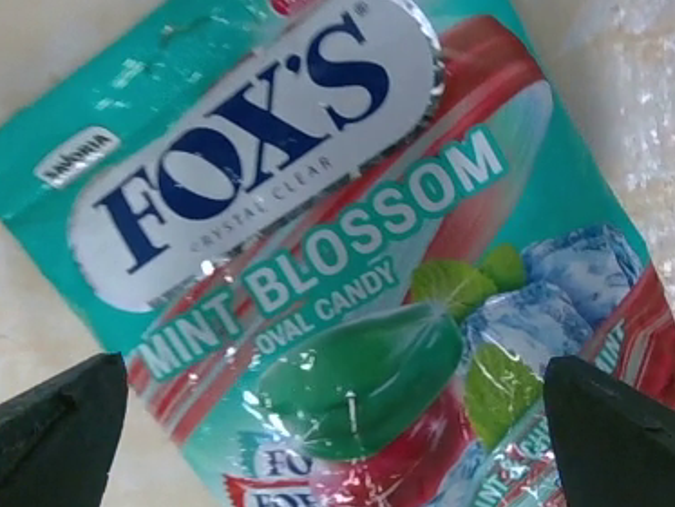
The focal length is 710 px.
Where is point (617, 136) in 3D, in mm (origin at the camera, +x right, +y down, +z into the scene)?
(63, -26, 158)

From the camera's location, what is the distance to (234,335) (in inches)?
6.31

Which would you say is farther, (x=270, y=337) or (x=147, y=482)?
(x=147, y=482)

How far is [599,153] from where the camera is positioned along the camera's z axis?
160 mm

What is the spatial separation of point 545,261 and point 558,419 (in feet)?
0.105

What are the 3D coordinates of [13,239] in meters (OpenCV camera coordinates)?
(-0.089, -0.004, 0.196)

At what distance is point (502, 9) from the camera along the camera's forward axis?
0.467 feet

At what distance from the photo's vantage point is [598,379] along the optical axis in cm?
12.4

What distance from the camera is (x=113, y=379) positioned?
5.71 inches

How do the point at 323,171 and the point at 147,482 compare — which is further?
the point at 147,482

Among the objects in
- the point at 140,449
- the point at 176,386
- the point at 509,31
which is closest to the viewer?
the point at 509,31

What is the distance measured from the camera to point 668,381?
0.477 ft

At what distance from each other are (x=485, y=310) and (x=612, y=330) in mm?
26

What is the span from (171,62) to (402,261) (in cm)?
6.7

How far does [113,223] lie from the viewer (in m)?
0.163

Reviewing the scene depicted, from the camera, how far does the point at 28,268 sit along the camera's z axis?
7.79 inches

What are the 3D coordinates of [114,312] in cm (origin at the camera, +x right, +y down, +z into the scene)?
(-5.2, 1.4, 16.7)

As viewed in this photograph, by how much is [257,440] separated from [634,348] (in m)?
0.086

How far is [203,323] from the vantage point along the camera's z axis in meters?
0.162

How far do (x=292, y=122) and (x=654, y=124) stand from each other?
0.080 m

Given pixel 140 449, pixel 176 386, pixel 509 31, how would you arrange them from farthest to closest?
pixel 140 449
pixel 176 386
pixel 509 31

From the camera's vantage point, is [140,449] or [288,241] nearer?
[288,241]

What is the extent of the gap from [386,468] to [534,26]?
103mm
